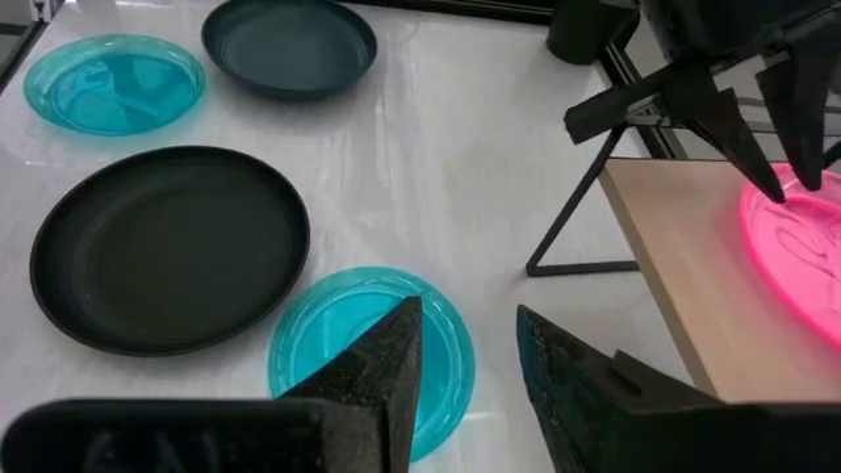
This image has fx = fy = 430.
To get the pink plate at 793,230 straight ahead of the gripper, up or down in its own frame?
down
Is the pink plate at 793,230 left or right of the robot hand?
right
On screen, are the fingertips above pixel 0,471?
yes
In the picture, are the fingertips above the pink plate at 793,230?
no
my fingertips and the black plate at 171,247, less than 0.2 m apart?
no
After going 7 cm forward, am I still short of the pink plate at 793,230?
yes
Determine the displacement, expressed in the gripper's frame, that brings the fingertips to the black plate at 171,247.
0.220 m to the left, then 0.074 m down, then 0.230 m forward
